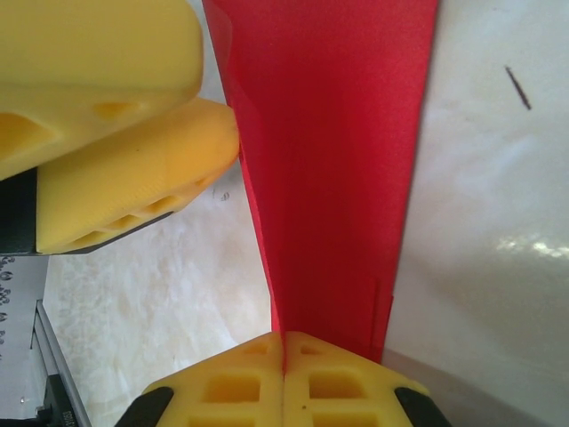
<question>How should the jaws travel relative to themselves to get to the red paper sheet seen at (x=323, y=76), in mm?</question>
<answer>Right: 10 mm / up: 66 mm / forward: 34 mm</answer>
